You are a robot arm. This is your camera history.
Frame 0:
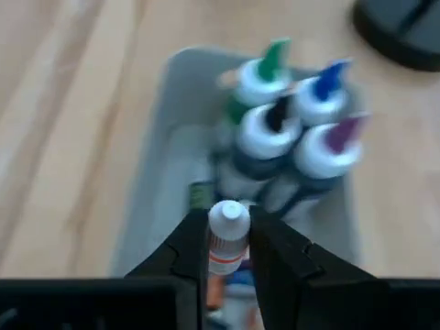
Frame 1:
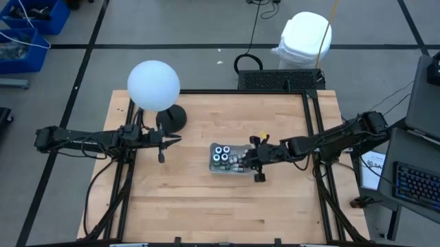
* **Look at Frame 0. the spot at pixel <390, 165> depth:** 12 inches
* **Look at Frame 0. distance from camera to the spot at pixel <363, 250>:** 10 inches
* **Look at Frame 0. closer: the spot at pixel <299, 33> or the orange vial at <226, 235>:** The orange vial at <226, 235>
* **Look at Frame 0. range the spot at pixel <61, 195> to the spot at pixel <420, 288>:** 9 inches
